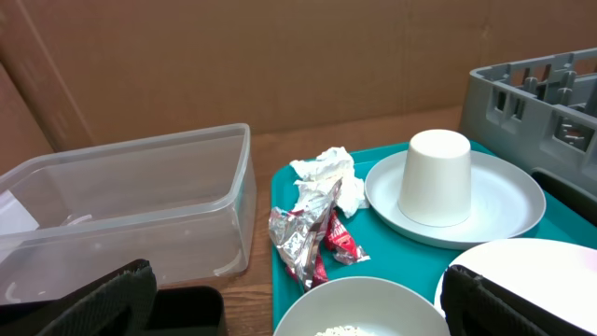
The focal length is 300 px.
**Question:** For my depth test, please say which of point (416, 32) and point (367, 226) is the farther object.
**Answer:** point (416, 32)

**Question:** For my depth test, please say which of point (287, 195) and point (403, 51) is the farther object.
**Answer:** point (403, 51)

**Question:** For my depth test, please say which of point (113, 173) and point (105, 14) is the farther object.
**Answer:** point (105, 14)

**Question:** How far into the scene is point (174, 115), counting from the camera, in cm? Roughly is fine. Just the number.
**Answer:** 62

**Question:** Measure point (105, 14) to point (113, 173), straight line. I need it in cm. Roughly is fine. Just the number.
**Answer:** 31

